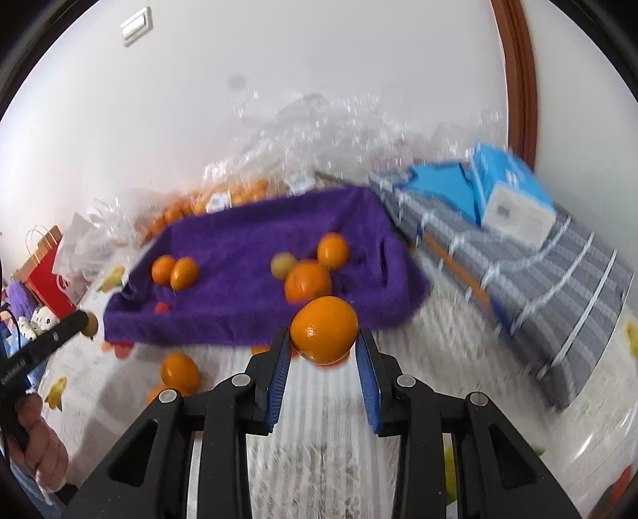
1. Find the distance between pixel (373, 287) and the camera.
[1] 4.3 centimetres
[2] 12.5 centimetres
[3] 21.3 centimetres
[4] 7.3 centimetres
3
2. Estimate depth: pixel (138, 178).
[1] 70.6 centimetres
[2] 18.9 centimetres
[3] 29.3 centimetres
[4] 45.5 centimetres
4
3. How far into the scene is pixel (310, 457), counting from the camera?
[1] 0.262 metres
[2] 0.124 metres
2
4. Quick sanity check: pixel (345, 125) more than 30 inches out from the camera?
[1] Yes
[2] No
2
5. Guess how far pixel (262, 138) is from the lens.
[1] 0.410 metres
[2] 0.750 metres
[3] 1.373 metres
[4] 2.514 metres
1
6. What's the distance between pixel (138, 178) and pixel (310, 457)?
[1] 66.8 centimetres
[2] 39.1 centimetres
1
